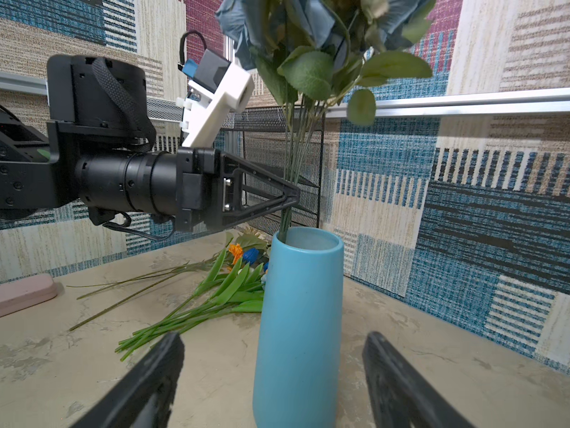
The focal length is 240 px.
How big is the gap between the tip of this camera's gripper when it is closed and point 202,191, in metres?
0.132

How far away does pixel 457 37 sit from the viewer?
437 mm

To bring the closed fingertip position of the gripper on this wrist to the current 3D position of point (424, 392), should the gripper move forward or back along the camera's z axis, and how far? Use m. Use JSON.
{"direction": "back", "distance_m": 0.028}

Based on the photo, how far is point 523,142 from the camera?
41.6cm

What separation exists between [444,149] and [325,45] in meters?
0.412

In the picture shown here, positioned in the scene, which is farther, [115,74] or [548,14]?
[548,14]

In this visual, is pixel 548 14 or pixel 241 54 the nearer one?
pixel 241 54

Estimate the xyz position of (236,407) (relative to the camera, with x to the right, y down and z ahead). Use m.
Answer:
(-0.061, 0.226, 0.302)

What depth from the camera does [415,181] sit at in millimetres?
530

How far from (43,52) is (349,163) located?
2.386 feet

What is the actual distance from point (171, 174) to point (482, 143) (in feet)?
1.714

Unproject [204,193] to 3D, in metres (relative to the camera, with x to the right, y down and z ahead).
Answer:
(-0.067, -0.016, 0.194)

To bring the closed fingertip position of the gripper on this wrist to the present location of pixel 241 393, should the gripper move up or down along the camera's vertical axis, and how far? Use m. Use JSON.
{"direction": "down", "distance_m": 0.172}

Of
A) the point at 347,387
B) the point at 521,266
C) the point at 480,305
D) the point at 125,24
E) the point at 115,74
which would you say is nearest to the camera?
the point at 115,74

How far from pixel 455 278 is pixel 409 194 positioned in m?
0.181

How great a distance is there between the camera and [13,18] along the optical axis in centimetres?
44.8

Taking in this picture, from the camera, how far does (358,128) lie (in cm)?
58.7

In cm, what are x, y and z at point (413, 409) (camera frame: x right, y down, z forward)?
(3.4, 4.8, 6.6)

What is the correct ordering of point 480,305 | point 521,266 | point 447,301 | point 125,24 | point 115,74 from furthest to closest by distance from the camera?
point 125,24
point 447,301
point 480,305
point 521,266
point 115,74

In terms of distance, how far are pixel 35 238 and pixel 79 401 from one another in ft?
1.482

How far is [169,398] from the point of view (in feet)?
0.274

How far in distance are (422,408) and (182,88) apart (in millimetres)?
853

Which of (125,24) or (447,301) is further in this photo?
(125,24)

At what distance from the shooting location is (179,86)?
0.717 meters

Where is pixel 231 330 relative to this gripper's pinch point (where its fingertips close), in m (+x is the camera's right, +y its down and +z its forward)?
(-0.090, 0.142, 0.326)

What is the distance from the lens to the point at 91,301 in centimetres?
45.8

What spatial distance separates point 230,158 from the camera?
0.207 metres
